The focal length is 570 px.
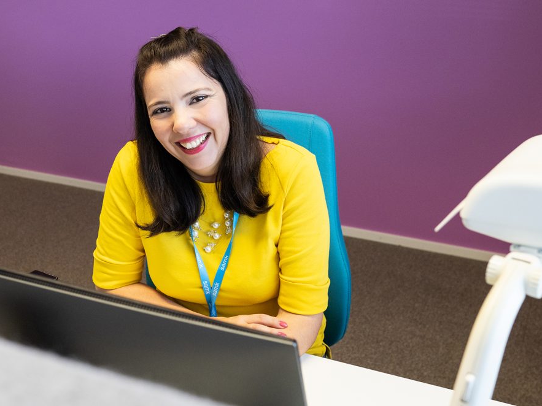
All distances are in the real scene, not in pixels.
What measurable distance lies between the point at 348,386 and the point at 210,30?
222cm

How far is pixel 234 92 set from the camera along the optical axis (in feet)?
3.92

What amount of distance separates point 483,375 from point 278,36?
2.36m

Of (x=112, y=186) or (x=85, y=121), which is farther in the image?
(x=85, y=121)

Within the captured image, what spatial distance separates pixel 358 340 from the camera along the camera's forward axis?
224 centimetres

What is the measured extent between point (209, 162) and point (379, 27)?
1.57m

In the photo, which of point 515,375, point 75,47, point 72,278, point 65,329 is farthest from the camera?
point 75,47

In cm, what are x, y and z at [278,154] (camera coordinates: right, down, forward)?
(2, -10, 122)

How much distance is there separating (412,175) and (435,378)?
3.27 feet

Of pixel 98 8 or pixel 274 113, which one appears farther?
pixel 98 8

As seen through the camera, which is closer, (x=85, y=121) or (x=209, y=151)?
(x=209, y=151)

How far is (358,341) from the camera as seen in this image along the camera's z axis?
2233 millimetres

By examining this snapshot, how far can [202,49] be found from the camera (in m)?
1.13

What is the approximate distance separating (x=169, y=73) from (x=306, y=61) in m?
1.65

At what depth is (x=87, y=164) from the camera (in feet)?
11.5

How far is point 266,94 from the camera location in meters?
2.80

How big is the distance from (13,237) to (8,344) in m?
2.76

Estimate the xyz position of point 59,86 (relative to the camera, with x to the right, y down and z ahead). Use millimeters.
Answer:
(-1246, -686, 3343)

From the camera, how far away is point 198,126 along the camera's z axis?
1.13 meters

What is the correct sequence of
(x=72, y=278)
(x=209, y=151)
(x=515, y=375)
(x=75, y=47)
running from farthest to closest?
1. (x=75, y=47)
2. (x=72, y=278)
3. (x=515, y=375)
4. (x=209, y=151)

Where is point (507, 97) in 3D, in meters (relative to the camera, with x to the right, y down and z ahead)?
(0.99, -0.44, 2.37)

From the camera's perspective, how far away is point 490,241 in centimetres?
264

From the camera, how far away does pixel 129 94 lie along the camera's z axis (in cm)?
316
